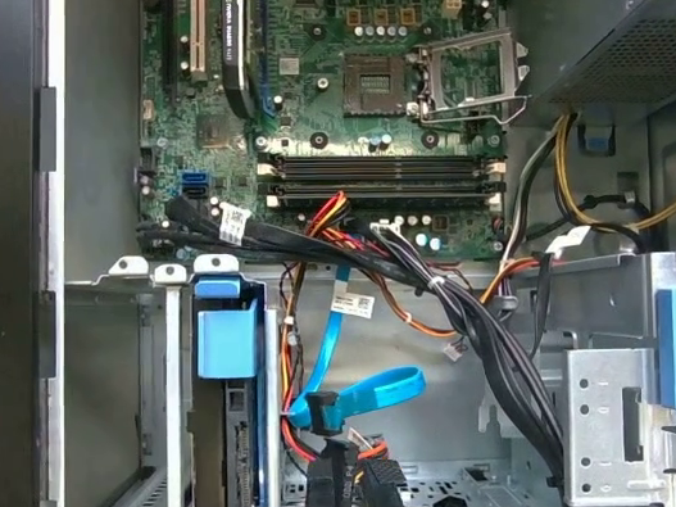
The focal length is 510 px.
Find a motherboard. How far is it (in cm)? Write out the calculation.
Pixel: (296, 89)
Endpoints: (142, 106), (509, 118)
Apparent size = sqrt((509 - 142)^2 + (118 - 106)^2) = 367 px
Actual size: about 24.1 cm
Distance from the camera = focal length * actual size / apparent size = 510 * 24.1 / 367 = 33.5 cm
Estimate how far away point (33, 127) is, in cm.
18.3
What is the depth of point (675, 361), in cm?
18.6
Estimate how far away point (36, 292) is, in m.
0.18
